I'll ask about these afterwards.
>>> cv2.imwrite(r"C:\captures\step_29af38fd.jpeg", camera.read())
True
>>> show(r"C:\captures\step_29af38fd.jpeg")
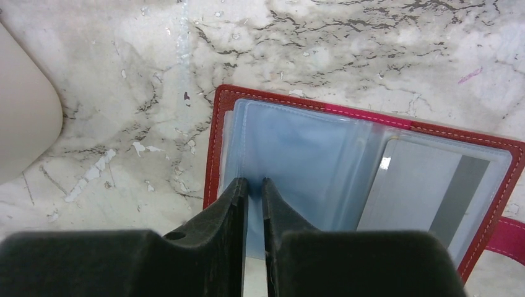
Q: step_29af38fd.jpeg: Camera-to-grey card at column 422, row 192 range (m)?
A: 0.144 meters
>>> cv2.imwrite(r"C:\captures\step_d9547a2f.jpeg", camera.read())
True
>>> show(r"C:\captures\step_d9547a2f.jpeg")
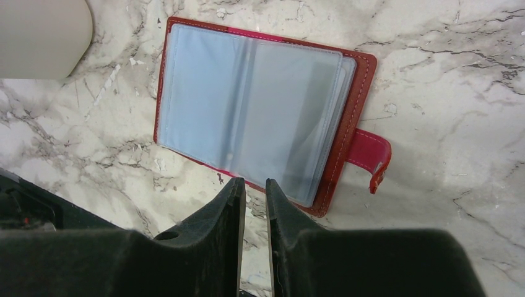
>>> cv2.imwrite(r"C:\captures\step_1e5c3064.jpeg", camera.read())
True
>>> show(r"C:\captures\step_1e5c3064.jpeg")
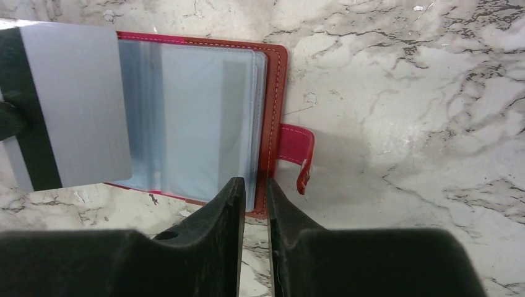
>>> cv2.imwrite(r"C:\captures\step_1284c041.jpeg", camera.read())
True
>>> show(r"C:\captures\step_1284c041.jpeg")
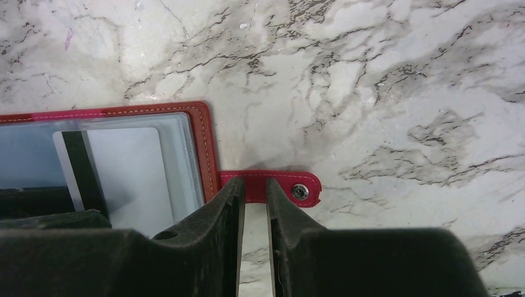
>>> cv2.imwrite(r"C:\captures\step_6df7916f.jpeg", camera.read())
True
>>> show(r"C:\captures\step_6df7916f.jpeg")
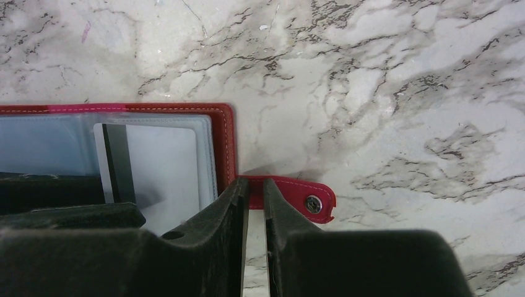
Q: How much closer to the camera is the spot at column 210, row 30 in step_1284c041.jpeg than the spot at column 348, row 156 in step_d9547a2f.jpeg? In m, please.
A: 0.032 meters
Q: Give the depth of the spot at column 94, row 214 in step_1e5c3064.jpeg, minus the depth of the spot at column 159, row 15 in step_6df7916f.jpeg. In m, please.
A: 0.085 meters
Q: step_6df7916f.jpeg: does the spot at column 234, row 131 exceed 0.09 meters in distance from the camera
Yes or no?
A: yes
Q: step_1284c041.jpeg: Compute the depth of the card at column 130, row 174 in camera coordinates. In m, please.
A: 0.150 meters
